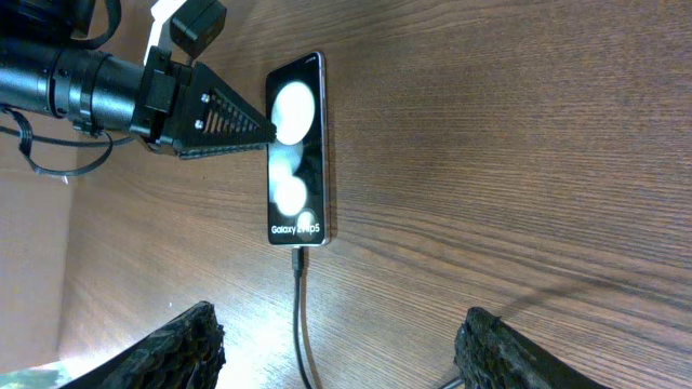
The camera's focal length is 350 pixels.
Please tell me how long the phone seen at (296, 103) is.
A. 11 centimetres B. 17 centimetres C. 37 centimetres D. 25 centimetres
B
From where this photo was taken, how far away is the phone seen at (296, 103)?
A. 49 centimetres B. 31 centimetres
B
